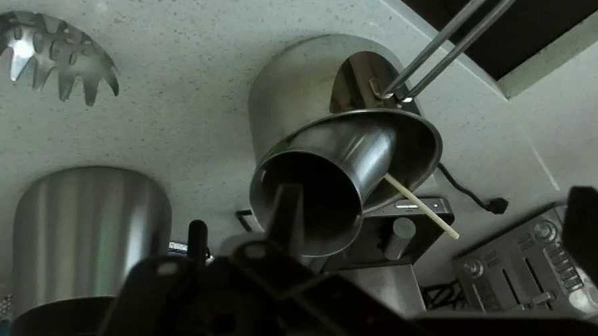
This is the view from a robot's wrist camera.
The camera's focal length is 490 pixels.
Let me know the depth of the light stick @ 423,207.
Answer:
476 mm or so.
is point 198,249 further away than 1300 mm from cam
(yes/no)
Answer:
No
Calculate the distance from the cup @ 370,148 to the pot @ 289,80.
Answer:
Around 94 mm, point to point.
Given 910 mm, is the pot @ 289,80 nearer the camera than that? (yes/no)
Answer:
Yes
